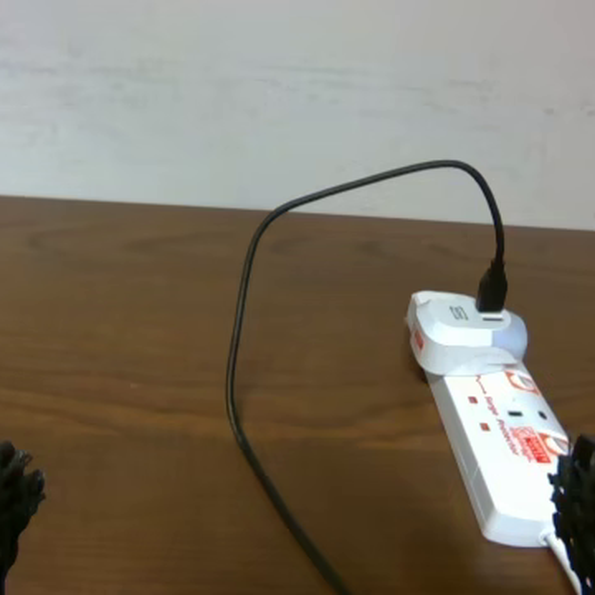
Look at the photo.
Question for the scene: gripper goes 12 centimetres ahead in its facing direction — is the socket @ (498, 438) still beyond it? yes
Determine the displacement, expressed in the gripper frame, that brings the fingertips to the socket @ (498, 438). Using the gripper's own axes, the move from the fingertips to the socket @ (498, 438) is 11.8 centimetres to the right, 12.6 centimetres down and 16.7 centimetres forward.
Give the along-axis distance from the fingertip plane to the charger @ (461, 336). Estimated 22.2 centimetres.
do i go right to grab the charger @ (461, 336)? yes
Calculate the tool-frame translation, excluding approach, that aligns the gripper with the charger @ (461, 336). It's 10.9 centimetres to the right and 9.1 centimetres down.
